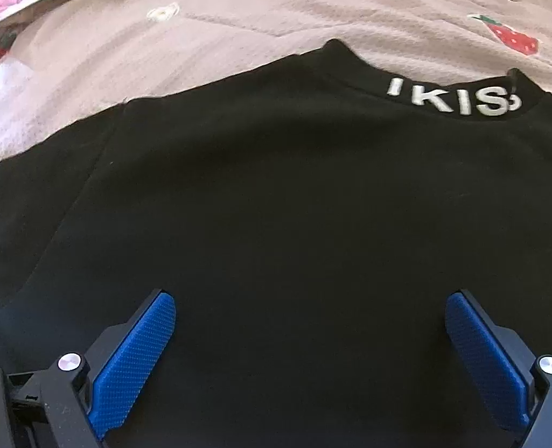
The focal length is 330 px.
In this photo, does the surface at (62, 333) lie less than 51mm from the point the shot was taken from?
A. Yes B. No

B. No

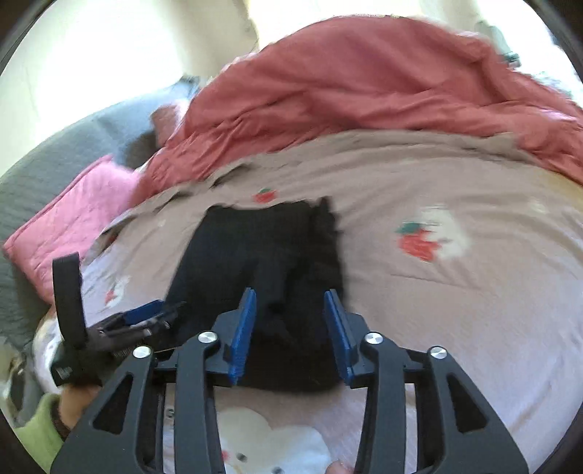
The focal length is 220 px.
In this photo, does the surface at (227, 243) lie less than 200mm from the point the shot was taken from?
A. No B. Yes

A. No

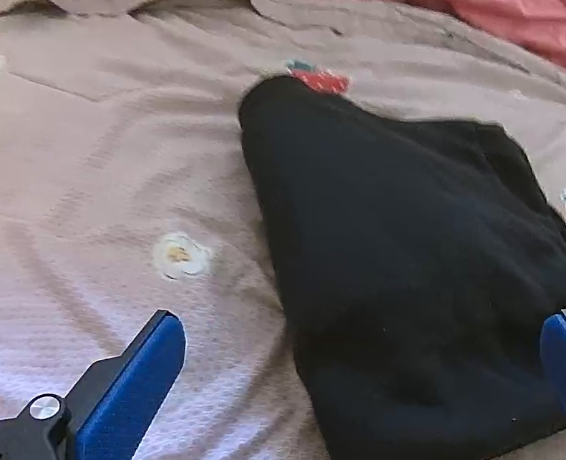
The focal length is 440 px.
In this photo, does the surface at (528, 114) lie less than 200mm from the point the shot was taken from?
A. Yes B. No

B. No

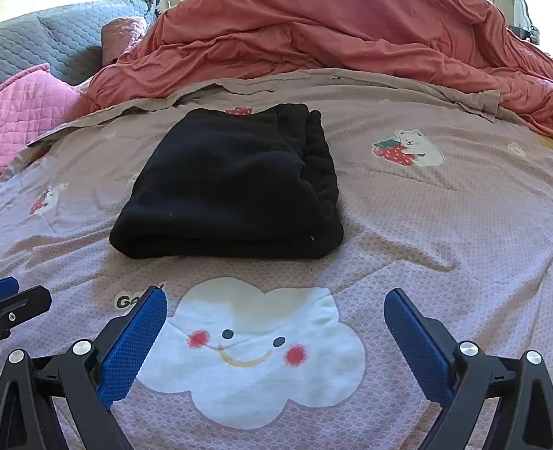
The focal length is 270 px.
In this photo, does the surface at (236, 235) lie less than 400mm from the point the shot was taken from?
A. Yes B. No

A. Yes

